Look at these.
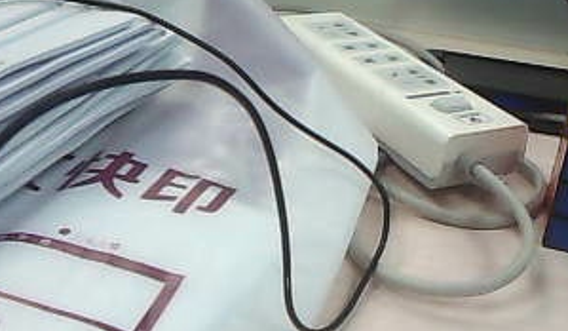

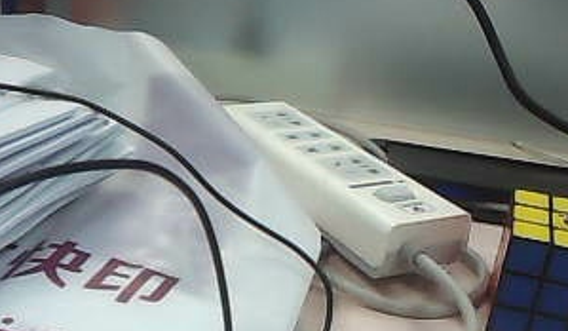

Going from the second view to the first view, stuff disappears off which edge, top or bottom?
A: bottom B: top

B

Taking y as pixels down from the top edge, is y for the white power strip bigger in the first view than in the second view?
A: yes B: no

B

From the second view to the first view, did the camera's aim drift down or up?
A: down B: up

A

